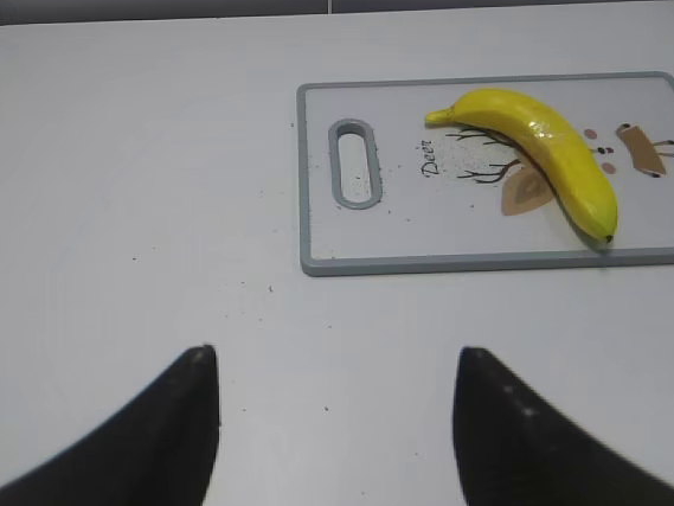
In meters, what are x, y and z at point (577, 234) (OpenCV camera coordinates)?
(0.181, -0.014, 0.443)

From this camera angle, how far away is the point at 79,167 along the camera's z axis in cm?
49.5

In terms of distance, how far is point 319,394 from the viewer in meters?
0.368

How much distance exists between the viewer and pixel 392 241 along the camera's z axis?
43.8cm

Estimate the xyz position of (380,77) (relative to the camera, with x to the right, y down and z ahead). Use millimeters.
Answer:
(44, -174, 574)

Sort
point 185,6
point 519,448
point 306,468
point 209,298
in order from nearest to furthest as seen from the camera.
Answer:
point 519,448
point 306,468
point 209,298
point 185,6

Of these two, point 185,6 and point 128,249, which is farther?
point 185,6

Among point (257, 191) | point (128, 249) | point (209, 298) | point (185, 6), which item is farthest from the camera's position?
point (185, 6)

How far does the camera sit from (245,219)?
0.458 m

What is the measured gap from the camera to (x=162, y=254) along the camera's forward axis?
437 millimetres

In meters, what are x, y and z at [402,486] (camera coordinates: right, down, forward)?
(0.037, 0.131, 0.334)

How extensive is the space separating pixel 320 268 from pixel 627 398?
21.3cm

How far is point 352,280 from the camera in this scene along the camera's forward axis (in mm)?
425

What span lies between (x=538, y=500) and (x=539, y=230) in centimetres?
37.4

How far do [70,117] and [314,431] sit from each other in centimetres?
37.7

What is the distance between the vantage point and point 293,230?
0.452 m

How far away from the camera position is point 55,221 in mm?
457

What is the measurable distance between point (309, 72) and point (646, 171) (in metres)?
0.318

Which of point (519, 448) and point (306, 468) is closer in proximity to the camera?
point (519, 448)

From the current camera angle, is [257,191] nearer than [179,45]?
Yes

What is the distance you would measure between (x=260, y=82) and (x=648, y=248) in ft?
1.221

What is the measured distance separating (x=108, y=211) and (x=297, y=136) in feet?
0.566

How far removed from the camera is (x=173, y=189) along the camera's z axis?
18.86 inches
